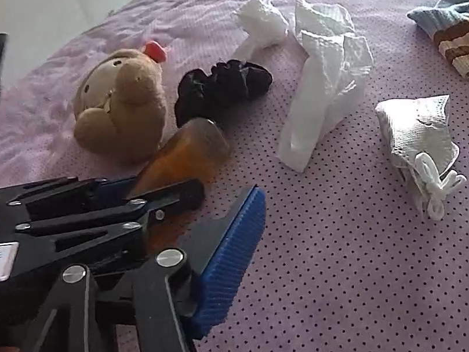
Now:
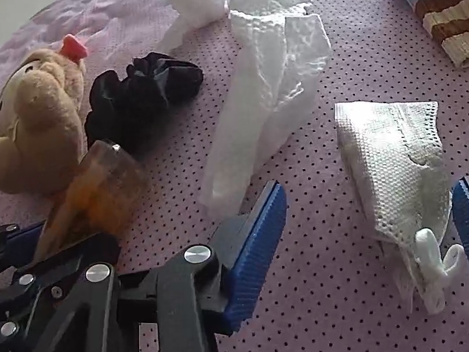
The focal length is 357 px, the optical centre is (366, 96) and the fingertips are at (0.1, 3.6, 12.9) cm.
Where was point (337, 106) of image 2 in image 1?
[376, 102]
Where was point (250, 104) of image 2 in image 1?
[317, 93]
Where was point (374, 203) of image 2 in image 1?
[400, 154]
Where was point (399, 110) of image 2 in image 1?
[420, 103]
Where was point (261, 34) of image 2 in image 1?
[325, 47]
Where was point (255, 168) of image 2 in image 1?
[319, 138]
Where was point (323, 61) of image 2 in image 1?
[368, 69]
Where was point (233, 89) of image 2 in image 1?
[303, 84]
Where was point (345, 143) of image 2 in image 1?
[383, 124]
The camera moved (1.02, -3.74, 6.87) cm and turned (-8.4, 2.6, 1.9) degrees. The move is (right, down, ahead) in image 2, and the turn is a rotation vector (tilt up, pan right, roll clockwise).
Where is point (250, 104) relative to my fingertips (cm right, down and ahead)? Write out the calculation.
In image 1: (317, 93)
Lens distortion: small
Without the rotation = (317, 93) rotated by (8.4, -2.6, -1.9) degrees = (299, 42)
Disparity in y = 42 - 104 = -62 px
Pixels from centre = 42 - 96 = -54 px
Depth = (focal length · move down - pixels from centre · move ahead) / disparity = (357 · (-3.74) - (-54) · 6.87) / (-62) = (-1335.18 - (-370.98)) / (-62) = -964.2 / (-62) = 15.6 cm
Right of the camera ≈ -5.3 cm
Down from the camera ≈ 0.4 cm
From the fingertips = (right, down, depth) - fingertips = (-5.3, 0.4, 15.6) - (0.1, 3.6, 12.9) = (-5.4, -3.2, 2.7) cm
Between the fingers? no
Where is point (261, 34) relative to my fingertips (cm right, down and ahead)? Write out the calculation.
In image 1: (325, 47)
Lens distortion: too large to triangulate
Depth by eye ≈ 16.7 cm
Right of the camera ≈ -5.1 cm
Down from the camera ≈ -3.0 cm
From the fingertips = (right, down, depth) - fingertips = (-5.1, -3.0, 16.7) - (0.1, 3.6, 12.9) = (-5.2, -6.6, 3.8) cm
Between the fingers? no
